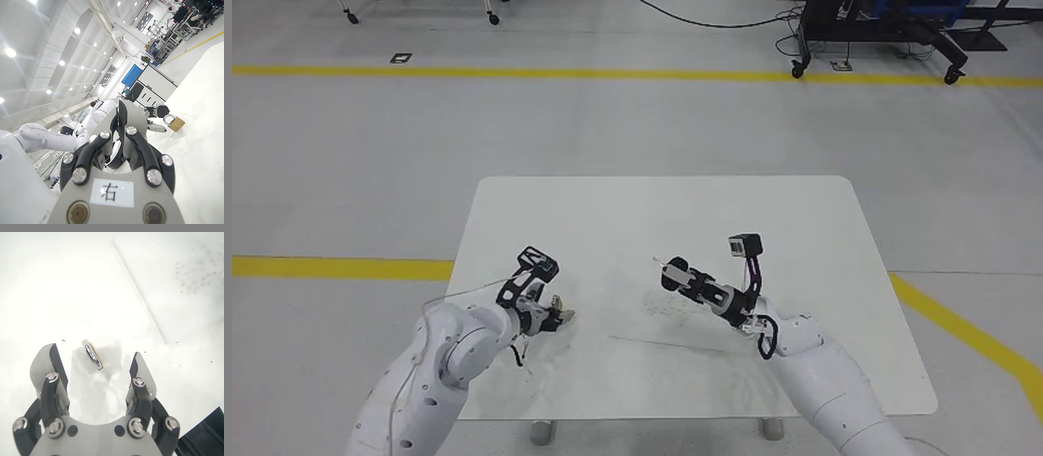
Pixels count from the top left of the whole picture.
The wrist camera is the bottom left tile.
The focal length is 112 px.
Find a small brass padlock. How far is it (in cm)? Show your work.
Location: (93, 355)
Opposite edges: (84, 340), (100, 369)
Span in the image = sqrt((100 - 84)**2 + (369 - 340)**2) = 33 px
True span ~ 4.6 cm
Depth = focal length * true span / span in the image = 112 * 4.6 / 33 = 15.6 cm
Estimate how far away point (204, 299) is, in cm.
17.9
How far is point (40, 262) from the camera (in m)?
0.176
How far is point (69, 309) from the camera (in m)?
0.179
